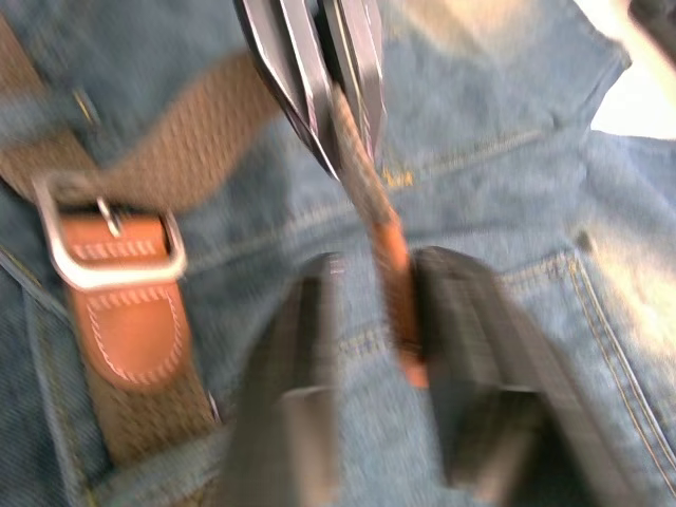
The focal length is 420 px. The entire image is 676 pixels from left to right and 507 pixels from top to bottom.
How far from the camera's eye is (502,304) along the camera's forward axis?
7.1 cm

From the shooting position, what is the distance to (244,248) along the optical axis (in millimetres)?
148

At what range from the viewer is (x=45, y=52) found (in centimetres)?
14.2

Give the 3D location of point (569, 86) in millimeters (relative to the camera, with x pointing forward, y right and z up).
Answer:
(278, 157, 112)

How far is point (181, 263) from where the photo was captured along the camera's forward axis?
13.3cm

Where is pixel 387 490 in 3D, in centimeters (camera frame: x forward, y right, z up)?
(13.4, 1.6, -7.8)

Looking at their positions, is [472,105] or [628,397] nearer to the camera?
[628,397]

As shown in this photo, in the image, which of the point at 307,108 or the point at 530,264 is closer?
the point at 307,108

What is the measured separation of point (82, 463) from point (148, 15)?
0.17 m

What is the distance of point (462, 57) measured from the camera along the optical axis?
0.24 meters

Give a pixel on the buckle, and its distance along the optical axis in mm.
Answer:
(111, 238), 121 mm

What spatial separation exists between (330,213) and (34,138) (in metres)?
0.10

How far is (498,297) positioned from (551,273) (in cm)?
14.6

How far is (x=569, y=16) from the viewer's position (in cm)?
33.1

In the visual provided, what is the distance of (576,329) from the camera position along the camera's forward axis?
7.45 inches

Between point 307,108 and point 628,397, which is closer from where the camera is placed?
point 307,108

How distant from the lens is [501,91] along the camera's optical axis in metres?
0.24

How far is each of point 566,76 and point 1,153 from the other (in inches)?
12.52
